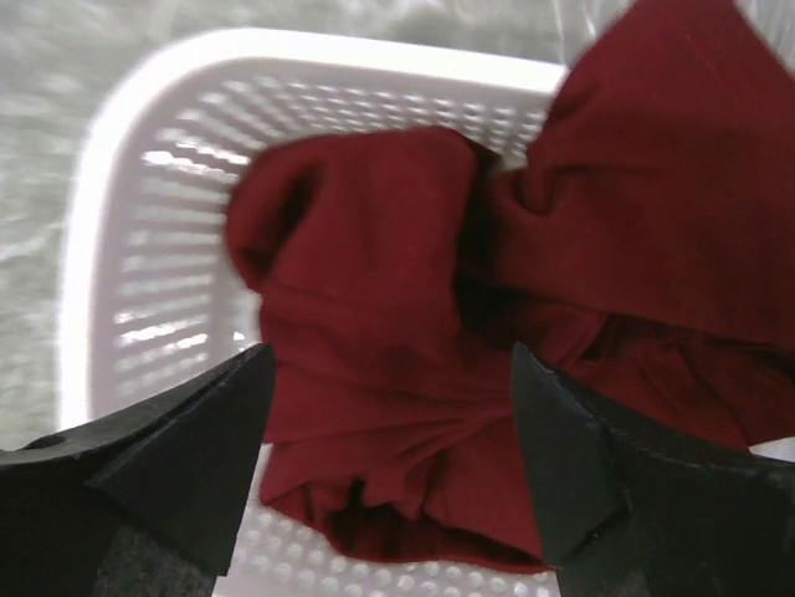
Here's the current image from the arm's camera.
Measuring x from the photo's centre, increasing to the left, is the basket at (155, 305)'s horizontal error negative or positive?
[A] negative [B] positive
B
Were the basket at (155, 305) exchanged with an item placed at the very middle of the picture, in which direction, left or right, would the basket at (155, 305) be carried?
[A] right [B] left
A
